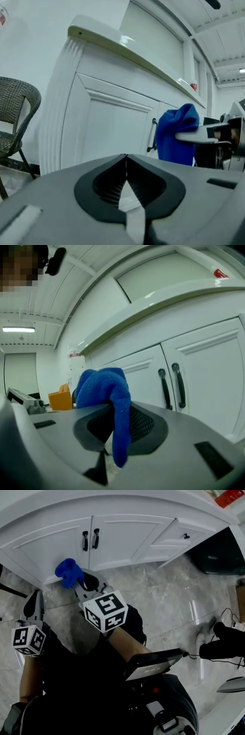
**Say the depth of the cloth at 175,150. A rough figure will do.**
Somewhere near 0.16m.

**What depth does the camera see point 100,56 at? A rough figure will do.**
Estimated at 0.20m.

**Which is the far one, point 131,36 or point 151,42?**
Point 151,42, by depth.

**i need the depth for point 75,104
A rough figure will do.**
Approximately 0.19m.

**I want to know how far point 114,86 is from the camera. A rough figure will do.**
0.23m or so.

**Which of point 156,56 and point 201,95 is at the front, depth-wise?**
Pretty sure it's point 156,56.

**How far is it from point 75,104 over to the cloth at 175,150? A rough figure will do.**
Close to 0.23m.

